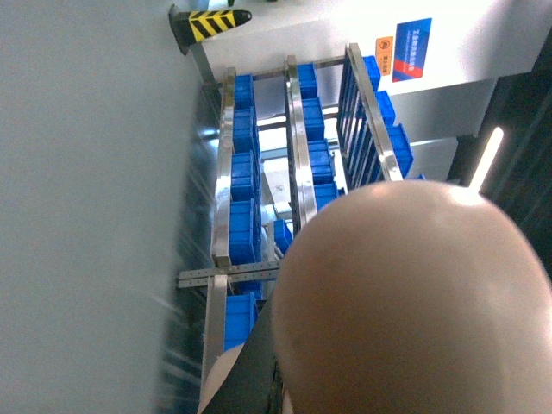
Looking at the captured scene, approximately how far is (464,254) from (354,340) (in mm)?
26

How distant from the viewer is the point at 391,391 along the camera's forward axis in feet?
0.200

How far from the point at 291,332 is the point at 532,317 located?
0.045 meters

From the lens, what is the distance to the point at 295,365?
7.1cm

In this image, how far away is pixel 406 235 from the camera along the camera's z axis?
0.224 feet

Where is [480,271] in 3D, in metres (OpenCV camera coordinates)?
(0.036, 0.011, 0.063)

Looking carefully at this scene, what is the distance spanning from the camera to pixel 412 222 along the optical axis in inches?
2.74

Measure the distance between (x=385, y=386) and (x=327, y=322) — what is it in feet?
0.049

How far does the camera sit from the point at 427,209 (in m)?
0.071

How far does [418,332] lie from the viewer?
6.1 cm

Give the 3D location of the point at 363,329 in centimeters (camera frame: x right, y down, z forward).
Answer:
(1.5, 2.1, 6.4)

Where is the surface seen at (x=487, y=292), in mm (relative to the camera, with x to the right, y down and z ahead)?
(37, 14, 62)

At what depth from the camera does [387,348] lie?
62 mm

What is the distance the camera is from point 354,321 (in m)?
0.065

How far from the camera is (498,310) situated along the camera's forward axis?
6.1cm

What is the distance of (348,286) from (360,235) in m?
0.011

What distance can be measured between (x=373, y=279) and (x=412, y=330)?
0.011 m

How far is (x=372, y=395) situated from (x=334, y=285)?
21mm
